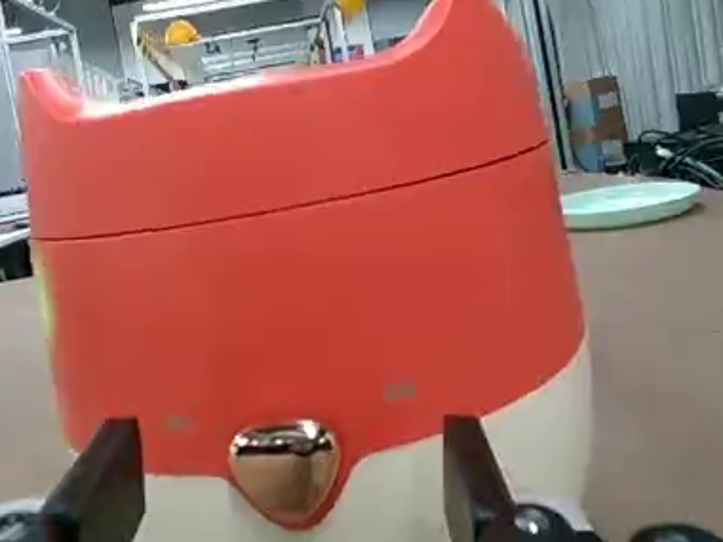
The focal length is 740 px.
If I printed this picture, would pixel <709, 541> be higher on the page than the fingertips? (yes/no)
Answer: no
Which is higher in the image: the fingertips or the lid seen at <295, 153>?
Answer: the lid seen at <295, 153>
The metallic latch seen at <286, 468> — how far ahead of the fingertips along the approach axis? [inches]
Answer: 0.5 in
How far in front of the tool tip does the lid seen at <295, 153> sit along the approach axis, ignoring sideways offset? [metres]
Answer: 0.022 m
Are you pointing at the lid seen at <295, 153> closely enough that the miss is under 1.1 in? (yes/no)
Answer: no
